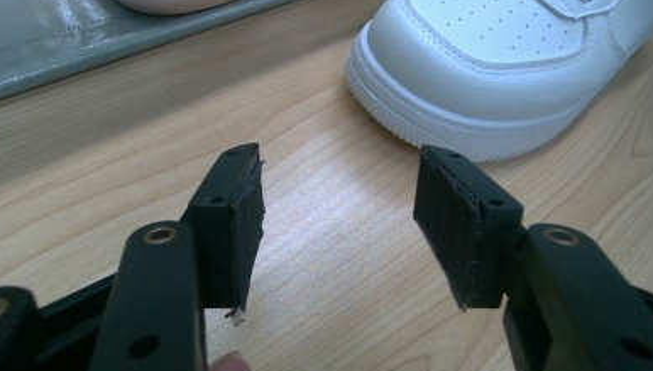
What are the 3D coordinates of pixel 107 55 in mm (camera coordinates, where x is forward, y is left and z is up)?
(180, 111, 66)

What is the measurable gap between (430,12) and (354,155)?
0.071 meters

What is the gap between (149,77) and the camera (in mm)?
184

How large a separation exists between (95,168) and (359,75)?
12.6 centimetres

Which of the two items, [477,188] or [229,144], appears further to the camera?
[229,144]

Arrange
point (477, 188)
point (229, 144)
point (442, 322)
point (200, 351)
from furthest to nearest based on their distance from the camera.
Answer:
point (229, 144)
point (442, 322)
point (477, 188)
point (200, 351)

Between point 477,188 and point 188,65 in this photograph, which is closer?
point 477,188

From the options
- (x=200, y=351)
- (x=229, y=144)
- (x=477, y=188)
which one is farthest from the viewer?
(x=229, y=144)

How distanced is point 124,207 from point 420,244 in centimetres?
12.8

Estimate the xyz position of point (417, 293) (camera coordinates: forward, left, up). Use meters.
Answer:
(0.155, -0.038, -0.045)

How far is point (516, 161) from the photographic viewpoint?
200 mm

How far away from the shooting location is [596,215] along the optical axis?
192mm

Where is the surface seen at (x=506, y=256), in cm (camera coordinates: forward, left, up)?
(7.9, -3.8, -1.5)

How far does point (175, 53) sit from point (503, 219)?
0.604ft

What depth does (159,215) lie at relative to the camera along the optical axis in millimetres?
150

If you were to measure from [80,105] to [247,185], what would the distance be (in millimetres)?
130

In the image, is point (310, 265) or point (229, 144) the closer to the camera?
point (310, 265)

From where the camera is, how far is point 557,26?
16.6 cm

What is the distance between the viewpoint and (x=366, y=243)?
0.161 m

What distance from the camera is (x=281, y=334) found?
5.41 inches

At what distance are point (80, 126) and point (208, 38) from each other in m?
0.083

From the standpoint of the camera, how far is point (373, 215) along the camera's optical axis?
0.168m

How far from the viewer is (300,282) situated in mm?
148
